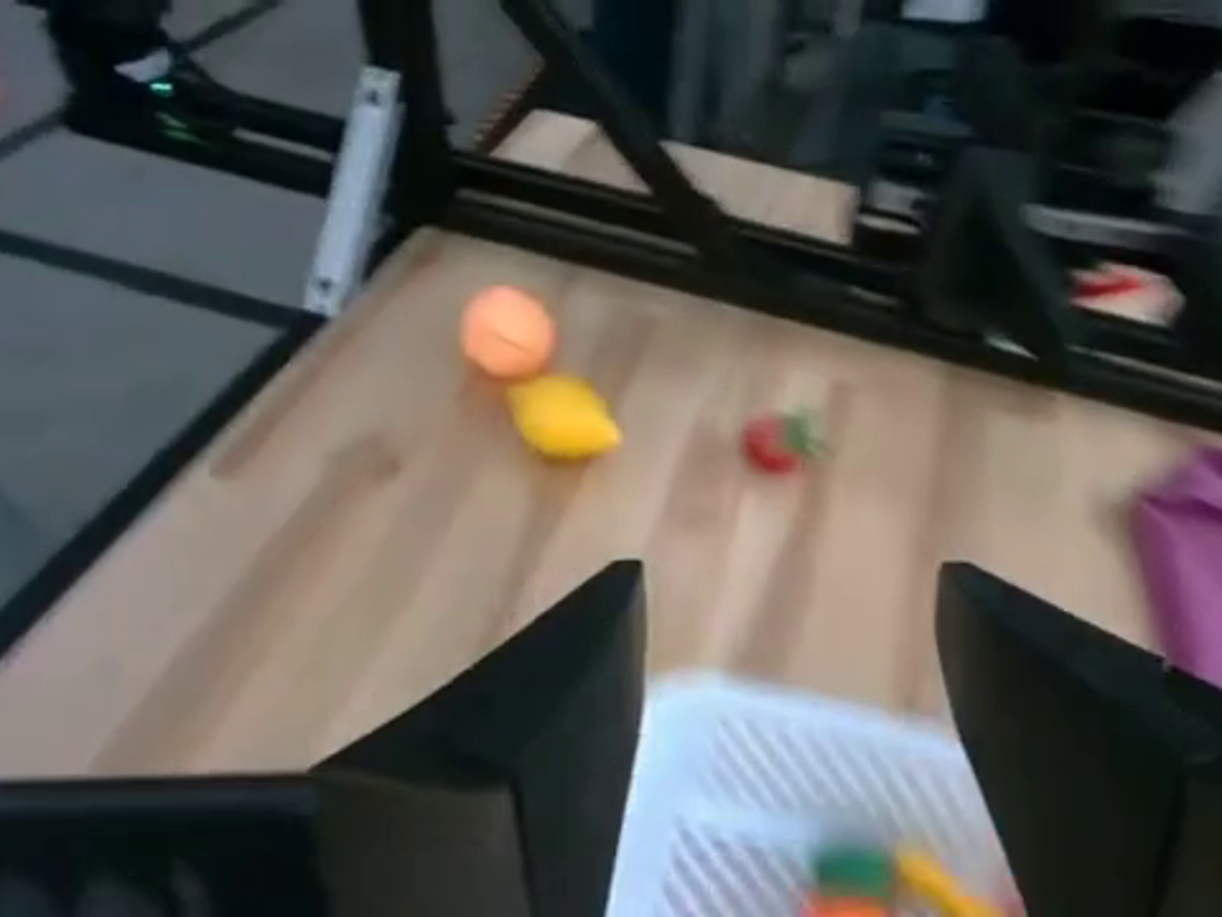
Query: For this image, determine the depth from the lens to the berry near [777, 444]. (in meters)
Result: 0.456
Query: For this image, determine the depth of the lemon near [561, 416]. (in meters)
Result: 0.433
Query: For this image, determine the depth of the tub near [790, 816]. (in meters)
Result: 0.332
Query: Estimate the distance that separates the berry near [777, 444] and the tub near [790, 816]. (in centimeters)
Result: 19.5
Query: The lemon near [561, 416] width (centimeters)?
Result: 4.7
